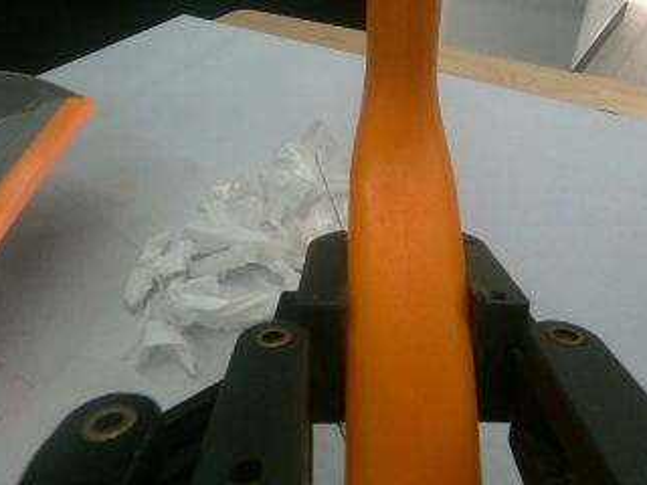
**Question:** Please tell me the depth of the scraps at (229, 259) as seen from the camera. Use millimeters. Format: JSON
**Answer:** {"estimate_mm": 245}

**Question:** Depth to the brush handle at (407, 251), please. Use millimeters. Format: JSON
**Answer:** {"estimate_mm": 86}

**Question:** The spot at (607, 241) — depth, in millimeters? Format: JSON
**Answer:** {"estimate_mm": 235}

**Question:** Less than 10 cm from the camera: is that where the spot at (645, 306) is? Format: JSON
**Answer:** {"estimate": false}

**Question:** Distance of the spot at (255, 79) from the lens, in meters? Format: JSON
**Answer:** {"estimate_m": 0.43}

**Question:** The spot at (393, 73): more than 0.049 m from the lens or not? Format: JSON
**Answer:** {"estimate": true}

